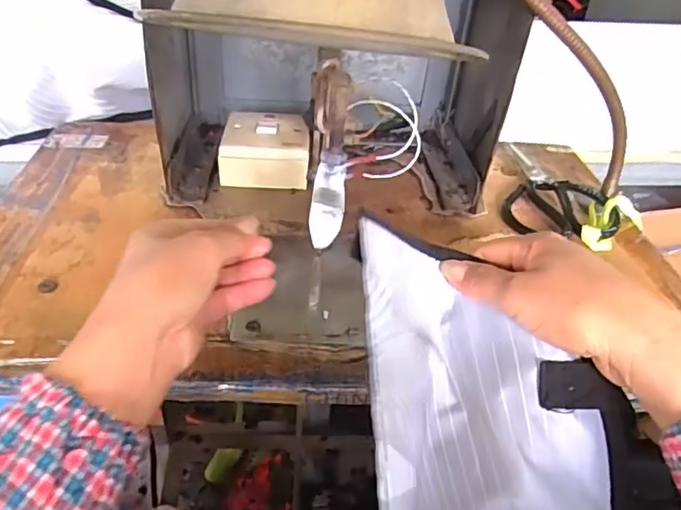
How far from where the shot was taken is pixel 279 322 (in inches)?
16.68

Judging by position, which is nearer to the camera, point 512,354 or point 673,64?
point 512,354

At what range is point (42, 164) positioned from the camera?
59.0 centimetres

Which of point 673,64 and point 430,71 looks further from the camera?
point 673,64

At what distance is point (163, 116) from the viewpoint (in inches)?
20.43

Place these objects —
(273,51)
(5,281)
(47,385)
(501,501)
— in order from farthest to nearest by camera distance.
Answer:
(273,51)
(5,281)
(501,501)
(47,385)

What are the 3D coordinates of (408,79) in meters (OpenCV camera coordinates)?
(0.079, -0.203, 0.670)

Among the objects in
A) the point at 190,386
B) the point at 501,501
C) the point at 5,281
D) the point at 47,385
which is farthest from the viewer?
the point at 5,281

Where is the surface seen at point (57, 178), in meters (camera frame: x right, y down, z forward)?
(-0.282, -0.076, 0.573)

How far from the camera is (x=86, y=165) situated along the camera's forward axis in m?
0.60

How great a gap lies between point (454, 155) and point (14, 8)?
48.4cm

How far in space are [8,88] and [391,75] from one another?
0.42 m

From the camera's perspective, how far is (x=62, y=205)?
21.11 inches

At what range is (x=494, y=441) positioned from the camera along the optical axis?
0.33m

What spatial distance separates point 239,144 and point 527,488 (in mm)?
391

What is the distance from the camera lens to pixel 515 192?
0.59 m

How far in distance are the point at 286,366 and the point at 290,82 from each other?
383 mm

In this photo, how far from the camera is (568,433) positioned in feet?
1.06

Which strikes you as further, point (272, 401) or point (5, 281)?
point (5, 281)

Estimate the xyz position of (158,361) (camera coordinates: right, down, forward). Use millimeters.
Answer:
(-91, 53, 287)

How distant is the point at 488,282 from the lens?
0.34 metres

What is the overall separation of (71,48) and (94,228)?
246 mm

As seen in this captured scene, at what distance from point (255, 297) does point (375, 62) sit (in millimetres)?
391
